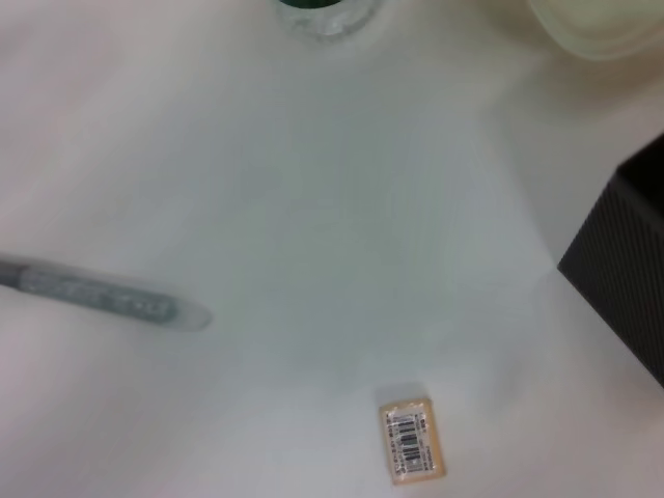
Prompt: Now determine: pixel (100, 62) or pixel (163, 334), which is farther from the camera?
Response: pixel (100, 62)

Prompt: What's the depth of pixel (307, 87) in this frame?
Response: 324mm

Prompt: I'm trying to tell which is farther from the camera, pixel (347, 51) or pixel (370, 387).
Response: pixel (347, 51)

Prompt: At what distance from the camera does pixel (566, 120) appear?
Response: 296mm

Prompt: Please report the distance between the lens and pixel (195, 322).
Response: 298mm

